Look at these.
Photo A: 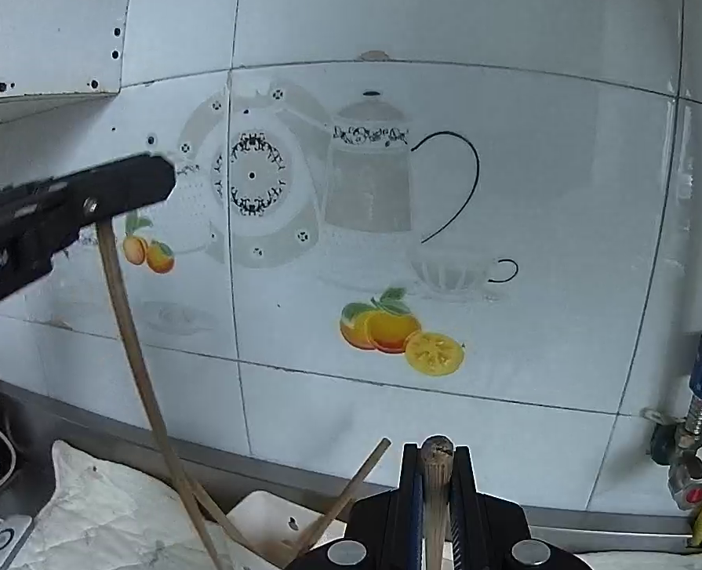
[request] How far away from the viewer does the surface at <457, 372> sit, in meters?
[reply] Roughly 0.367 m.
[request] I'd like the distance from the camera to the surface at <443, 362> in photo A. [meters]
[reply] Roughly 0.368 m.
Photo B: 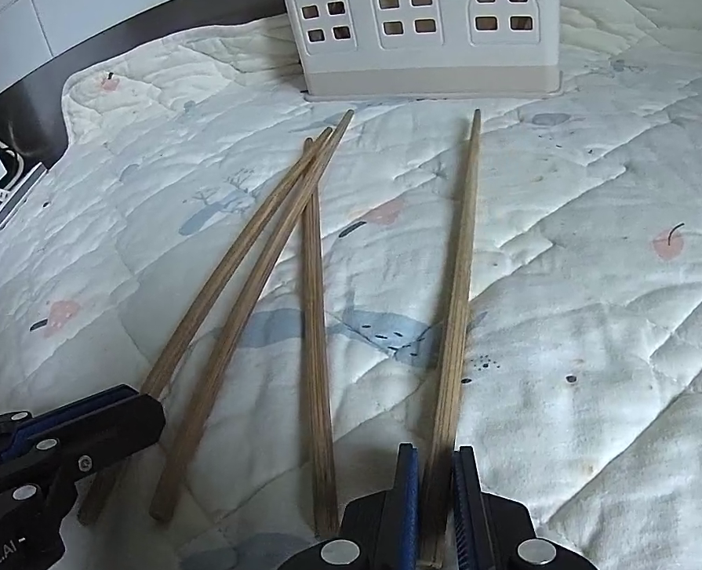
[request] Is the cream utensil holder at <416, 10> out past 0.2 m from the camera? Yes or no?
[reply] Yes.
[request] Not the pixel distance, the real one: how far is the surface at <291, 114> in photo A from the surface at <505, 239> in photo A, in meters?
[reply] Roughly 0.183 m.
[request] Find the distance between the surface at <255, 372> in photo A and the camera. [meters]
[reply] Roughly 0.427 m.
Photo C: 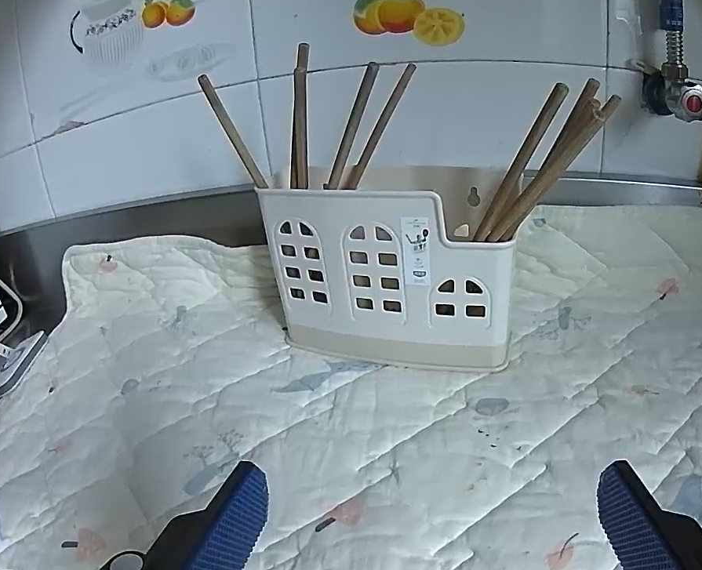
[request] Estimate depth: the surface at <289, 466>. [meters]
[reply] Roughly 0.298 m.
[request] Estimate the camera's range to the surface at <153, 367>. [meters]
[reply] Roughly 0.420 m.
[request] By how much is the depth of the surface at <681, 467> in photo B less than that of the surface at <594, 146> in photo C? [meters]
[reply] 0.310 m.
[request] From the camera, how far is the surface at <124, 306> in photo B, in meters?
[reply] Roughly 0.219 m.
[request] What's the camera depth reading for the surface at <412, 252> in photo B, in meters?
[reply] Roughly 0.191 m.
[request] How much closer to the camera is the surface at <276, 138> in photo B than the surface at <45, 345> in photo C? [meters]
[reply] 0.171 m.
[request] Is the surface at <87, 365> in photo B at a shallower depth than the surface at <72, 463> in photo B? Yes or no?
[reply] No.
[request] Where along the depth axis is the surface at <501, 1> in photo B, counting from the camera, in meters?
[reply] Roughly 0.254 m.
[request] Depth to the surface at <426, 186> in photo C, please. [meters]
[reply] Roughly 0.368 m.
